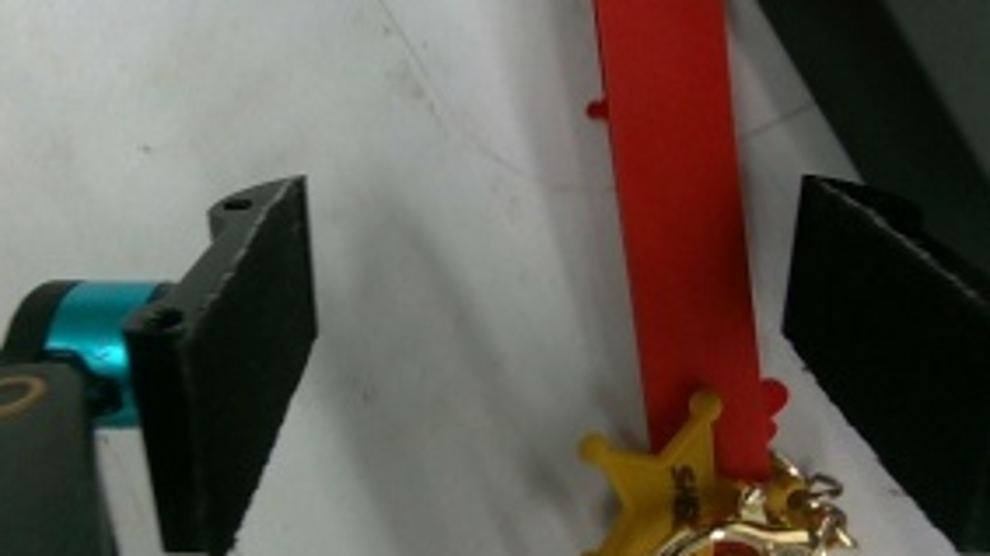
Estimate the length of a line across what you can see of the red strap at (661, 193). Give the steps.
Real span ≈ 1.6 cm
Opposite edges: (619, 200), (740, 183)
Apparent span = √((740 - 619)² + (200 - 183)²) = 122 px
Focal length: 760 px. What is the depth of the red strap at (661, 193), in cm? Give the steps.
Depth = focal length × real span / apparent span = 760 × 1.6 / 122 = 10.0 cm
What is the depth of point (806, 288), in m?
0.094
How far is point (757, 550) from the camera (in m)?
0.101
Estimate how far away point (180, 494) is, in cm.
6.4
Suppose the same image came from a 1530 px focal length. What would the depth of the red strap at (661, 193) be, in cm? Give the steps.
Depth = focal length × real span / apparent span = 1530 × 1.6 / 122 = 20.1 cm
